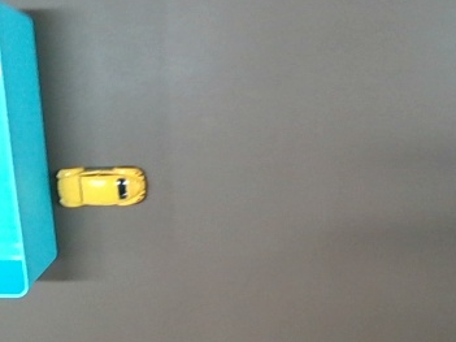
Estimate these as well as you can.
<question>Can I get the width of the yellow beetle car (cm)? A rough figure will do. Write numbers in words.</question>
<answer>Four centimetres.</answer>
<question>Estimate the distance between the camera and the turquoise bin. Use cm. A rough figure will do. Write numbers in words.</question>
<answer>Fifty-seven centimetres.</answer>
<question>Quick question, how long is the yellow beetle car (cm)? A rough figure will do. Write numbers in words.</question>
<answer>Eleven centimetres.</answer>
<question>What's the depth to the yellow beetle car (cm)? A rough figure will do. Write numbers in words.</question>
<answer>Sixty centimetres.</answer>
